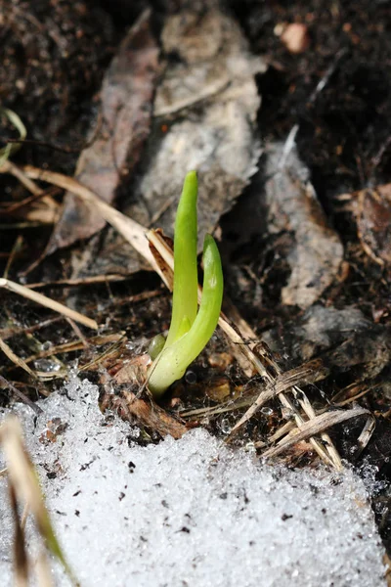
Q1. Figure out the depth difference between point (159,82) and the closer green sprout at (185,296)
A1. 5.7 cm

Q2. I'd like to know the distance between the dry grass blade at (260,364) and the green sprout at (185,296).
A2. 1.9 cm

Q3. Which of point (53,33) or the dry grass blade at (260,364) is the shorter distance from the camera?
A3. the dry grass blade at (260,364)

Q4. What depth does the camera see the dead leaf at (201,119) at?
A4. 20.1 cm

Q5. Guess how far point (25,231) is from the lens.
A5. 19.5 cm

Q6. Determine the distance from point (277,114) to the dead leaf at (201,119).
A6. 1.8 cm

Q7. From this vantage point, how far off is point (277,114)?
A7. 20.4 cm

